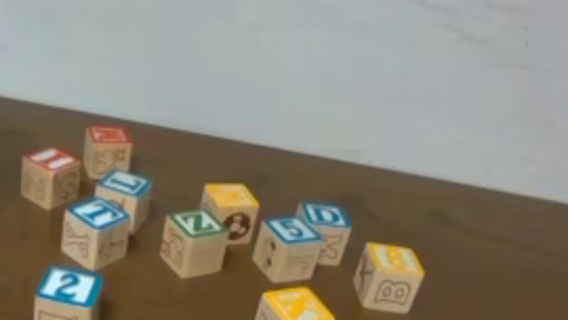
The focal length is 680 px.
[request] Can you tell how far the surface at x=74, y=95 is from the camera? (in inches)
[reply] 24.0
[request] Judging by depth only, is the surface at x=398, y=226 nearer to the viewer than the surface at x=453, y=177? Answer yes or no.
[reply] Yes
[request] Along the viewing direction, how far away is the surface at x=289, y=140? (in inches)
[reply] 25.2
